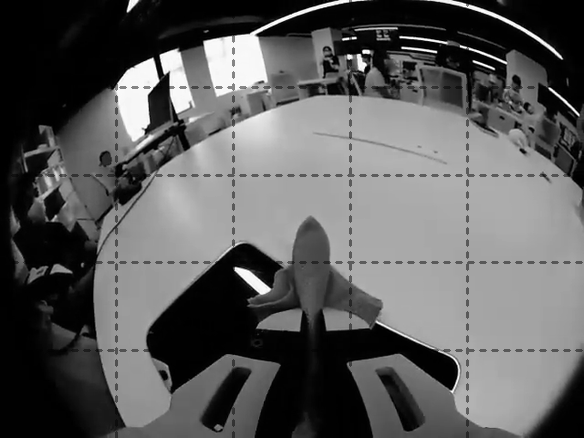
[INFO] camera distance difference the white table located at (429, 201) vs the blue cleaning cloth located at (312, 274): 7.8 centimetres
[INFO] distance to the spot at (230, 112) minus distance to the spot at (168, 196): 370.8 centimetres
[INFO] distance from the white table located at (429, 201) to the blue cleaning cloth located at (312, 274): 17.6 centimetres
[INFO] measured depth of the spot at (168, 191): 34.8 centimetres
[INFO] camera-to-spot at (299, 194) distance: 24.3 centimetres
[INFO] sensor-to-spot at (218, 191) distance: 29.0 centimetres
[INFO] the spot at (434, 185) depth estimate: 21.6 centimetres
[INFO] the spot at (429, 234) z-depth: 16.4 centimetres
